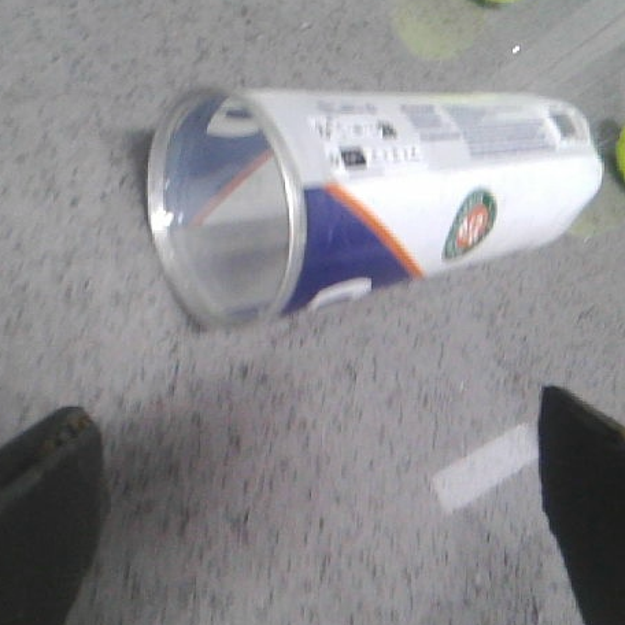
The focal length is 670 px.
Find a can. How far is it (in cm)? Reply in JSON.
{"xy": [296, 200], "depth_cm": 18.6}
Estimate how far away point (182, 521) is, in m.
0.205
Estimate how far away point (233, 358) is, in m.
0.238
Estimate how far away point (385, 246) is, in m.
0.218
